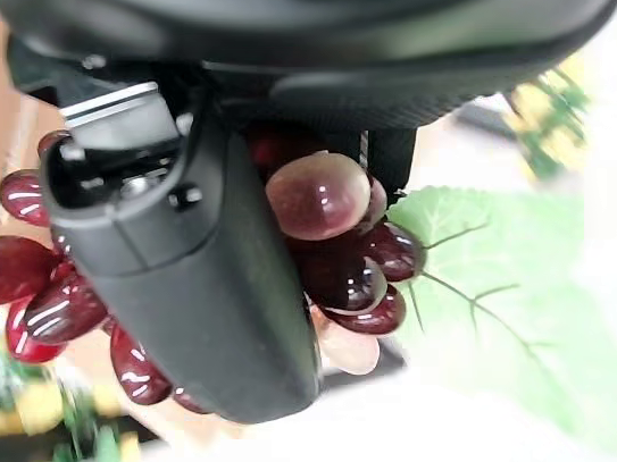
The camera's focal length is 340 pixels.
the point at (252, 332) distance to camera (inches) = 2.6
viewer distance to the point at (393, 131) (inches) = 4.3
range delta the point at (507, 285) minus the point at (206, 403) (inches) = 3.1
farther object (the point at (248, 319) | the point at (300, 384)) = point at (300, 384)
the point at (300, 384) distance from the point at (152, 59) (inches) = 2.9
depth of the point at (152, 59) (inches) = 1.8
